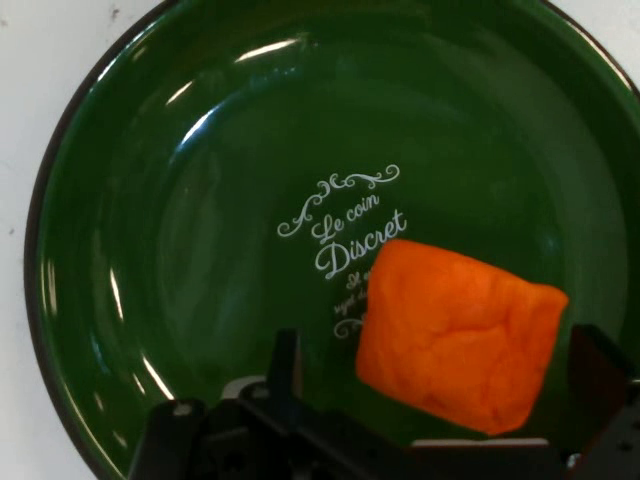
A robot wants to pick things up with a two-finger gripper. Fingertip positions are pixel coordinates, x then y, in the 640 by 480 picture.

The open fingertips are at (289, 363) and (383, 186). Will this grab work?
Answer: No

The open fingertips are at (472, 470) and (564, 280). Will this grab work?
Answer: Yes

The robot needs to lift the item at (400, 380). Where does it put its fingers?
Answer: [[410, 445], [473, 243]]

